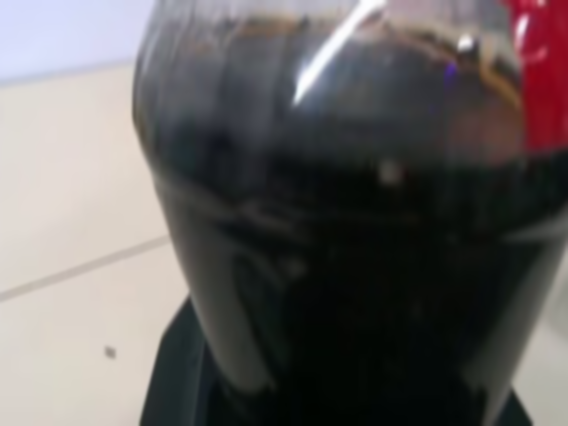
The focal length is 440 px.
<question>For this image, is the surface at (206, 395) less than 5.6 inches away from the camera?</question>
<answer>yes</answer>
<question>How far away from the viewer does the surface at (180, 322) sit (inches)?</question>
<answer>around 2.9 inches</answer>
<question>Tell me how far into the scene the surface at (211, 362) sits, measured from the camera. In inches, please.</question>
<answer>around 2.4 inches</answer>
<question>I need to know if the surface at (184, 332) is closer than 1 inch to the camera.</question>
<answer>no</answer>
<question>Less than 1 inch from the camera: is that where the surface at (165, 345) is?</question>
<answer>no</answer>
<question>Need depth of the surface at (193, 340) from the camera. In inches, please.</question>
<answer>around 2.6 inches</answer>
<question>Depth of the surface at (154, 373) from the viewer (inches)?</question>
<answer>around 2.6 inches</answer>
